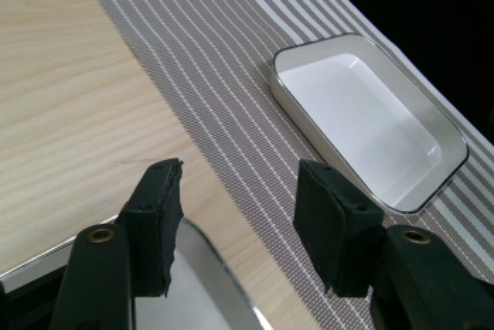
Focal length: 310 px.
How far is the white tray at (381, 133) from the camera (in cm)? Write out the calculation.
Physical size ~ 16.3 cm
Edge pixels: (298, 47), (437, 190)
Apparent size = sqrt((437 - 298)**2 + (190 - 47)**2) = 199 px
Depth = focal length * physical size / apparent size = 310 * 16.3 / 199 = 25.4 cm
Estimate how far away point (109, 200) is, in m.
0.158
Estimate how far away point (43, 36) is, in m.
0.193
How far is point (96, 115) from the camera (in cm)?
17.9
